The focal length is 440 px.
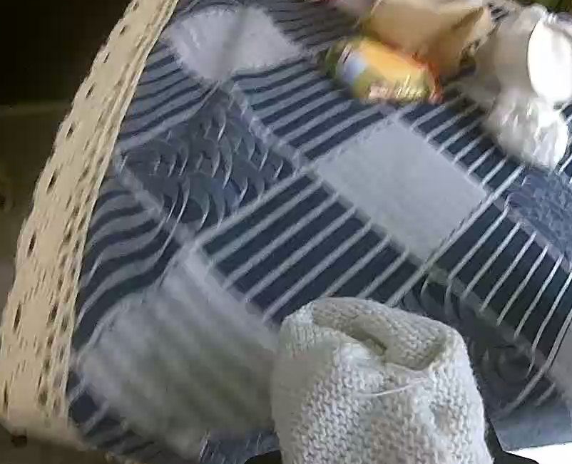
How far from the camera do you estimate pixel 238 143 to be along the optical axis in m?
0.220

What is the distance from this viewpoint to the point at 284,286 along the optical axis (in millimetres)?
179

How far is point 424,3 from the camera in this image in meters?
0.234

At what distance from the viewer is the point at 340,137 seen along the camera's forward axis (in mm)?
234

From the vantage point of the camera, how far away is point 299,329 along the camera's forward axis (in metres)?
0.100

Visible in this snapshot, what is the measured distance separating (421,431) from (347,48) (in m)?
0.228

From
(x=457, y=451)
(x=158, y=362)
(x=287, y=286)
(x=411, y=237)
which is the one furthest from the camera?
(x=411, y=237)

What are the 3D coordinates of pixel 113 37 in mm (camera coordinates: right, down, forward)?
(-119, -129, 254)

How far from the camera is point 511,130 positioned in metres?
0.235

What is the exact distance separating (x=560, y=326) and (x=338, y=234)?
0.405ft

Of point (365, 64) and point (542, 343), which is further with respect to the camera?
point (365, 64)

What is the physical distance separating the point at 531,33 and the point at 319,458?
256 mm

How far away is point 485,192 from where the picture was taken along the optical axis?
232mm

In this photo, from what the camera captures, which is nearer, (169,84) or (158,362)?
(158,362)

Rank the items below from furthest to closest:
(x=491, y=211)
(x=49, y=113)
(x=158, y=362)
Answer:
1. (x=49, y=113)
2. (x=491, y=211)
3. (x=158, y=362)

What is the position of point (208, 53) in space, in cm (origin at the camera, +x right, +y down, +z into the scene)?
(-5.2, -11.0, 25.6)

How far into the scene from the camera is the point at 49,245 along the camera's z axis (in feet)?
0.566

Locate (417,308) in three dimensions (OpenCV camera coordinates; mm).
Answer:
(57, 33, 183)

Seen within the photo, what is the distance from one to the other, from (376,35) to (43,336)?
0.244m

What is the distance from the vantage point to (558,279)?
8.14 inches

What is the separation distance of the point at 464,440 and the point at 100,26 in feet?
1.567

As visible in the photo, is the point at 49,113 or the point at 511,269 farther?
the point at 49,113

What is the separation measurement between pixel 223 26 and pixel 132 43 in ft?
0.201
